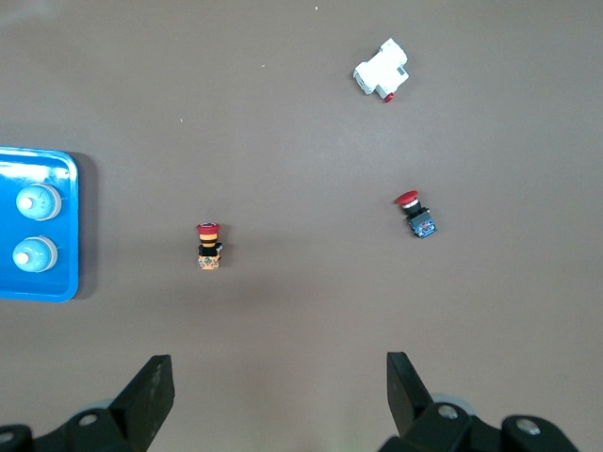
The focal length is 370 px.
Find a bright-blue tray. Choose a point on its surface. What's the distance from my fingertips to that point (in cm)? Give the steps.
Where the fingertips would meet: at (279, 360), depth ~ 16.4 cm
Bright-blue tray: at (24, 167), depth ~ 63.2 cm
Ahead = object depth - fingertip depth = 63.2 - 16.4 = 46.8 cm
Right of the fingertips ~ -47.9 cm
Down from the fingertips ~ -16.6 cm
Straight-line distance = sqrt(ahead**2 + right**2 + down**2) = sqrt(46.8**2 + (-47.9)**2 + (-16.6)**2) = 69.0 cm
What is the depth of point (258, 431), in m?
0.70
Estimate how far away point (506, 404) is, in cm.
68.3
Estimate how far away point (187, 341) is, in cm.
67.3
